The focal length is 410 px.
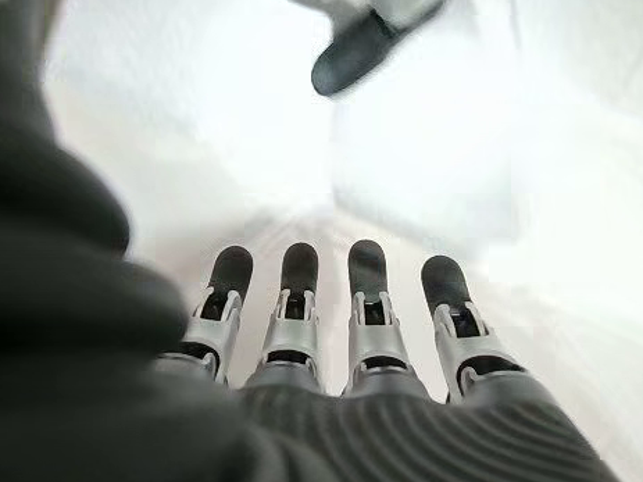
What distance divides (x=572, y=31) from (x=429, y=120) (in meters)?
0.18

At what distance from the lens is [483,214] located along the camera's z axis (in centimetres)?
53.5

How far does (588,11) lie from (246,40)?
390 mm

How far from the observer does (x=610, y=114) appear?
1.674ft

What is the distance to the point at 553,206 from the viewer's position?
529 millimetres

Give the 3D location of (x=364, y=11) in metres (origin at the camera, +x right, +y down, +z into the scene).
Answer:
(0.048, -0.260, 0.491)

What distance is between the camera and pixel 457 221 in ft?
1.76

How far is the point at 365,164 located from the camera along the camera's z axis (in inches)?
20.97

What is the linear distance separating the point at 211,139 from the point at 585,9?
456mm

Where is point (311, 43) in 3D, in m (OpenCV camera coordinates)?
(-0.012, -0.236, 0.511)

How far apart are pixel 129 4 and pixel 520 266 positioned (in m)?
0.59

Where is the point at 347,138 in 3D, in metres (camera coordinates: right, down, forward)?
(0.033, -0.128, 0.529)

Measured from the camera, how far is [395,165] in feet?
1.74

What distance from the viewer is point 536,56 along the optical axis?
0.50 m

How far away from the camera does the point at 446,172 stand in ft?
1.74

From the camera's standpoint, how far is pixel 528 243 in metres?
0.54

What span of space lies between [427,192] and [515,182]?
10.6 cm

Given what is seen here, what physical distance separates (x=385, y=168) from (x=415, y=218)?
7.5 centimetres
